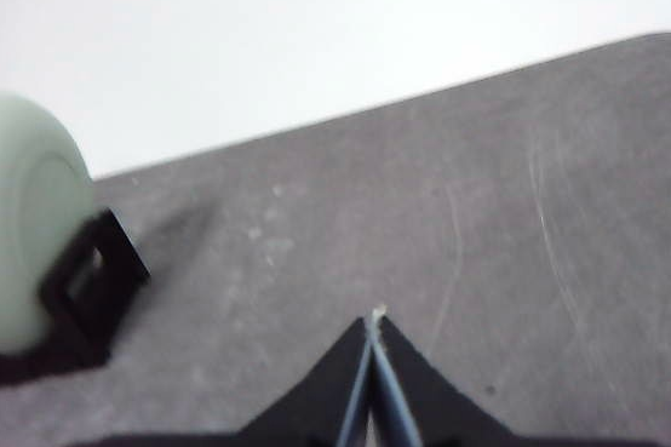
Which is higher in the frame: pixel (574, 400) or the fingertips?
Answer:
The fingertips.
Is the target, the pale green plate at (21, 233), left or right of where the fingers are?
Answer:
Left.
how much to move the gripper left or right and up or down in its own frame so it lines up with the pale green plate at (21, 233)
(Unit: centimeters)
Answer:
Left 24.6 centimeters, then down 7.2 centimeters.
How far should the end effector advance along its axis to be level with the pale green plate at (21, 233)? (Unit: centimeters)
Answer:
Roughly 24.1 centimeters.
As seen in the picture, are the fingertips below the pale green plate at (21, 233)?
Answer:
Yes.
